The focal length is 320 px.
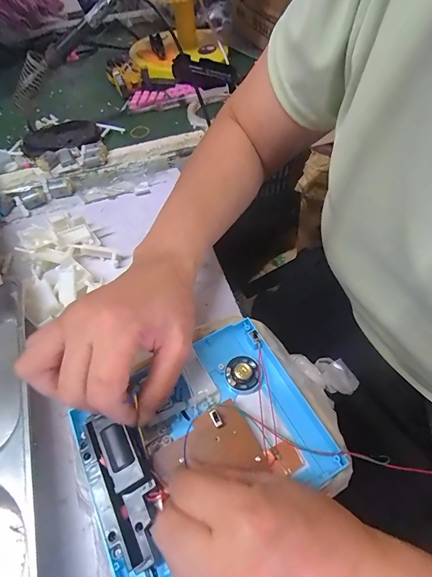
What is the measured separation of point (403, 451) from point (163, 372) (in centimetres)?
24.5

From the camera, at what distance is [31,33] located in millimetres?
726

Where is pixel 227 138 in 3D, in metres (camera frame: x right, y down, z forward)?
(0.011, -0.151, 0.325)

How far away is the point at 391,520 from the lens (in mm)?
309

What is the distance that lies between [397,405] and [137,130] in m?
0.523

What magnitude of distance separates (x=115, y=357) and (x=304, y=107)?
250 mm

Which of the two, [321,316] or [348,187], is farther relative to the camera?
[321,316]

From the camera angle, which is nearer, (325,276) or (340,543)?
(340,543)

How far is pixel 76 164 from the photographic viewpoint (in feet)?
1.467

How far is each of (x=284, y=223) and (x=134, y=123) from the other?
0.686 m

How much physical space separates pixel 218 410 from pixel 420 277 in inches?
6.55

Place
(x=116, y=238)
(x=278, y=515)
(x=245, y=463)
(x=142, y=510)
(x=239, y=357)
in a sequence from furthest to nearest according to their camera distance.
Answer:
1. (x=116, y=238)
2. (x=239, y=357)
3. (x=245, y=463)
4. (x=142, y=510)
5. (x=278, y=515)

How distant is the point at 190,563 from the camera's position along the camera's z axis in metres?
0.152

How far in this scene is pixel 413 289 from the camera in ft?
0.686

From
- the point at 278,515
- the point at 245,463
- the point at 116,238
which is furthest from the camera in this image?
the point at 116,238

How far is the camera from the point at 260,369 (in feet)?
0.874

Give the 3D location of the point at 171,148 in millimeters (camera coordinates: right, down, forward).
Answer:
(-65, -205, 475)

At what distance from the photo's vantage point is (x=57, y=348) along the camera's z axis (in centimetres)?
19.7

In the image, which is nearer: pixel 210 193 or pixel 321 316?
pixel 210 193

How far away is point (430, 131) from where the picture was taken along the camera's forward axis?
0.576 feet

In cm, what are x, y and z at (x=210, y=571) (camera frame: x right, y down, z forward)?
(-0.2, 12.8, 14.7)

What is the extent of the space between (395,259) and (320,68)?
15.1 cm

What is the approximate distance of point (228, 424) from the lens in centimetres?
24.1
